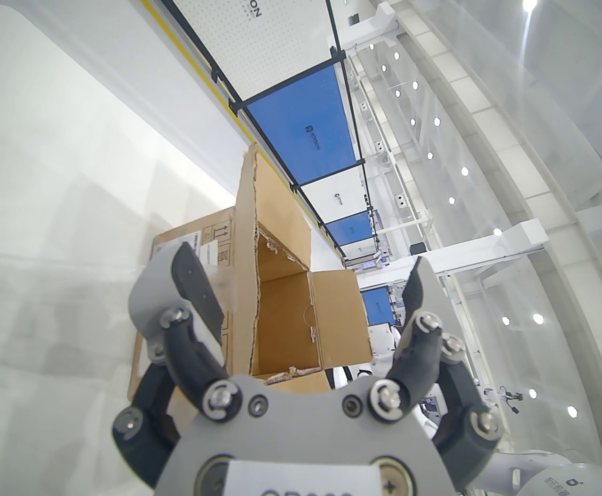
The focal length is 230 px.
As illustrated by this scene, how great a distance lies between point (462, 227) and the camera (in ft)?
19.175

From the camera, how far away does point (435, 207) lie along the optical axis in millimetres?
6335

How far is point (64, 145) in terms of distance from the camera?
26.2 cm

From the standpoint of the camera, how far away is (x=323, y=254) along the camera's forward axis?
411.4 centimetres

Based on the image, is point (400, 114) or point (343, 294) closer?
point (343, 294)

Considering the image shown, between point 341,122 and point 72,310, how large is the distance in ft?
9.192

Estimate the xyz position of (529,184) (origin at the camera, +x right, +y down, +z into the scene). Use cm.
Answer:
(418.7, -119.8, 393.6)

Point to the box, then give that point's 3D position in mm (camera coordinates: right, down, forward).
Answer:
(282, 301), at (-59, 133, 561)

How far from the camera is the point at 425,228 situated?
6.406 meters

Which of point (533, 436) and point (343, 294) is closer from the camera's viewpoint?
point (343, 294)

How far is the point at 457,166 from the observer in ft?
17.601

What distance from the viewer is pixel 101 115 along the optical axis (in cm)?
31.8

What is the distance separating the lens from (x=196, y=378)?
2.62 inches

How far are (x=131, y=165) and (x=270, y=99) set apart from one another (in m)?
2.288

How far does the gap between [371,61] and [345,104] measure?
651.7 cm

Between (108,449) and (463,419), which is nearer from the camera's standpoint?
(463,419)

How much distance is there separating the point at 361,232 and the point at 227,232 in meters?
4.546

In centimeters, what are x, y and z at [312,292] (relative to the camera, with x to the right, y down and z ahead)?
(1.8, 11.1, 56.1)
